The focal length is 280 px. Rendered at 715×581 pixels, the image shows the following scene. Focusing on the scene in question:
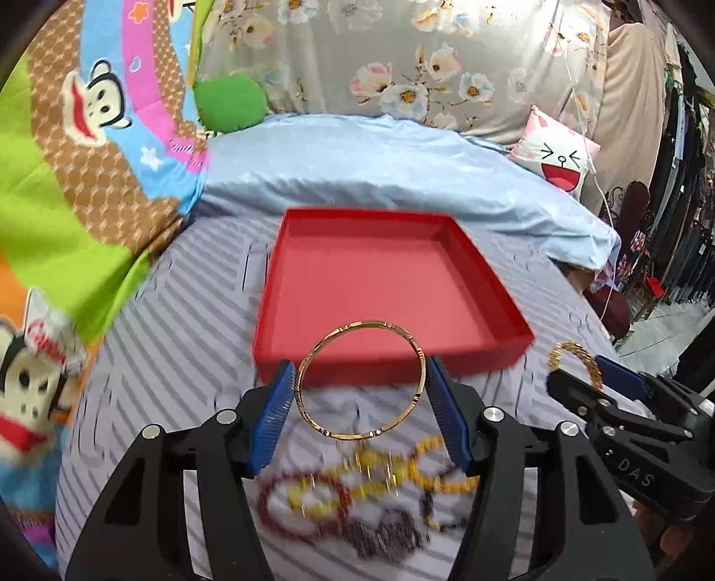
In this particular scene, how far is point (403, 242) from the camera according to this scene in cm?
39.9

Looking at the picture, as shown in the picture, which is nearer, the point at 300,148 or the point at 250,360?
the point at 250,360

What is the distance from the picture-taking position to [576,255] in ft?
1.774

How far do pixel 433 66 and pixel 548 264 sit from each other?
1018 millimetres

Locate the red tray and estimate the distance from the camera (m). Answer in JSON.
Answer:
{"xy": [486, 286], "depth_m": 0.294}

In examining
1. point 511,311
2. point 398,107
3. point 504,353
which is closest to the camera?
point 504,353

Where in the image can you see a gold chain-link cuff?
(574, 357)

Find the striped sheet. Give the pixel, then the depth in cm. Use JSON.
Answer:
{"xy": [178, 357], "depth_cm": 22.0}

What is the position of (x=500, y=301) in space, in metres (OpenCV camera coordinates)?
(0.153, 0.013, 0.266)

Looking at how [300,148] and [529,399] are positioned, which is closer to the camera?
[529,399]

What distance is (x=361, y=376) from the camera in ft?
0.686

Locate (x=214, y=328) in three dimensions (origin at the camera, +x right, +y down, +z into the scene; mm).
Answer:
(-147, 39, 253)

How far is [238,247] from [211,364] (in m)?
0.194

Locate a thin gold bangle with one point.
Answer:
(362, 379)

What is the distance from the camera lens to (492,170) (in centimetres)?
75.0

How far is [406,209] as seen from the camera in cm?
52.3

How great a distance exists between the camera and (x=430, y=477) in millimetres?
168

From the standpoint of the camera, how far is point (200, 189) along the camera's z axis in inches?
17.70

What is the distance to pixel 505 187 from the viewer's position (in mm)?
627

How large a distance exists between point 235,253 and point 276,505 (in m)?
0.309

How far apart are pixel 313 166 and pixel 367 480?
556 mm
